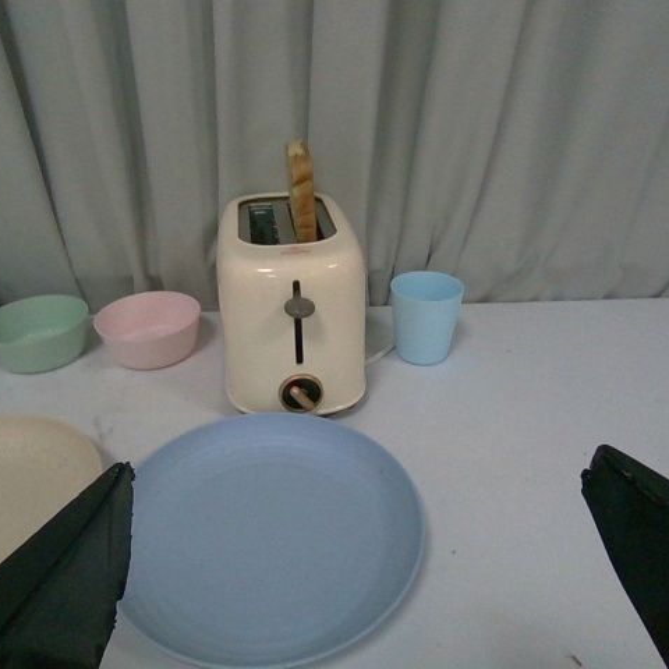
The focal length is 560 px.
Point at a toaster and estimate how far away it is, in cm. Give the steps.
Pixel: (293, 296)
Edges: (219, 303), (364, 303)
Span in the image = 364 − 219 = 145 px
Real span ≈ 12.5 cm
Depth = focal length × real span / span in the image = 560 × 12.5 / 145 = 48.3 cm
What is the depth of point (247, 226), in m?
0.535
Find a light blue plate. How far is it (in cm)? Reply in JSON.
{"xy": [278, 549], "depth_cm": 40.3}
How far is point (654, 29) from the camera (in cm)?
53.7
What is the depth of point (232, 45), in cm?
53.7
